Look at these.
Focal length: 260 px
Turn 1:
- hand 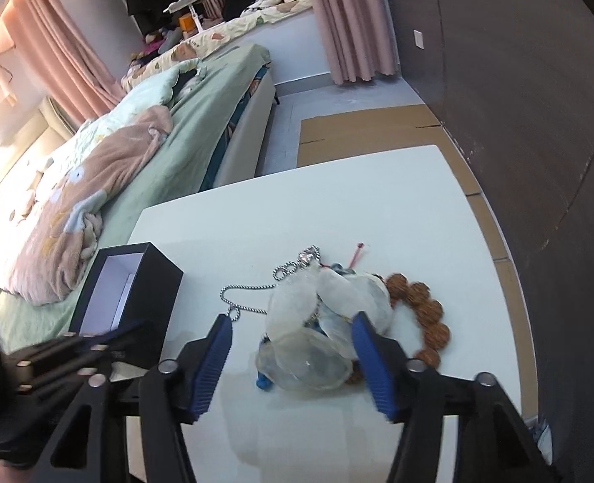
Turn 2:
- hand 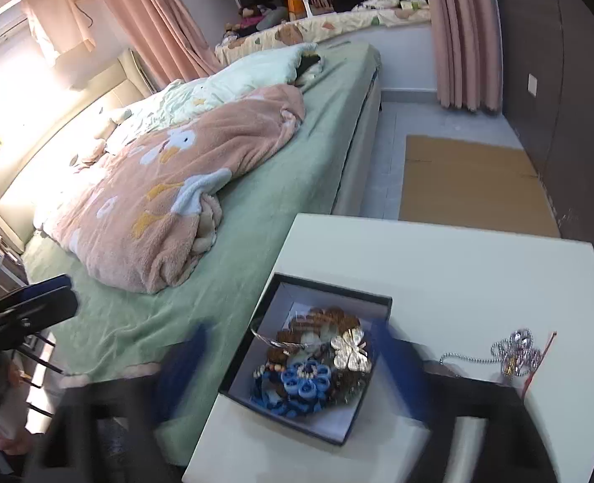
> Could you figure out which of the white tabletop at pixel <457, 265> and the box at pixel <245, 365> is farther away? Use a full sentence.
Of the white tabletop at pixel <457, 265> and the box at pixel <245, 365>, the more distant from the viewpoint is the white tabletop.
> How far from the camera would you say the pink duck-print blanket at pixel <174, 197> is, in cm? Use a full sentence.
The distance from the camera to the pink duck-print blanket at pixel <174, 197> is 36.6cm.
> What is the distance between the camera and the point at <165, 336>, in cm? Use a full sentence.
The point at <165, 336> has a depth from the camera of 29.0cm.
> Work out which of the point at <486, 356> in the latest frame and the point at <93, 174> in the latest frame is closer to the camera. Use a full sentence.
Comparing how far the point at <486, 356> in the latest frame and the point at <93, 174> in the latest frame are from the camera, the nearer is the point at <486, 356> in the latest frame.
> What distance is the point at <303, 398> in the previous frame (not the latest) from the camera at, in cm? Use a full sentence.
The estimated depth of the point at <303, 398> in the previous frame (not the latest) from the camera is 16.0cm.
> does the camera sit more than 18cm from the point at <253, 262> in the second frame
yep
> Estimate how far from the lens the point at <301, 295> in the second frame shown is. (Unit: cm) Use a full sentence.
The camera is separated from the point at <301, 295> in the second frame shown by 23.8cm.
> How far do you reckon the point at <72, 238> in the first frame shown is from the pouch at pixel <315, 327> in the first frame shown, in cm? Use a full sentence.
Going straight from the point at <72, 238> in the first frame shown to the pouch at pixel <315, 327> in the first frame shown covers 47.8cm.
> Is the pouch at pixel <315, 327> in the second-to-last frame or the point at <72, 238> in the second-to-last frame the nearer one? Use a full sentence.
Between the pouch at pixel <315, 327> in the second-to-last frame and the point at <72, 238> in the second-to-last frame, the lens is nearest to the pouch at pixel <315, 327> in the second-to-last frame.
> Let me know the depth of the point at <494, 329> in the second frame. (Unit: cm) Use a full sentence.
The estimated depth of the point at <494, 329> in the second frame from the camera is 18.4cm.
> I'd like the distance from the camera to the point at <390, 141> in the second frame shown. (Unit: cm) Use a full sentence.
The point at <390, 141> in the second frame shown lies at roughly 117.9cm from the camera.
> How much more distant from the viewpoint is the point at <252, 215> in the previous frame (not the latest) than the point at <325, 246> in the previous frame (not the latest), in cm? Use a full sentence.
Measured from the camera, the point at <252, 215> in the previous frame (not the latest) sits behind the point at <325, 246> in the previous frame (not the latest) by 5.3cm.
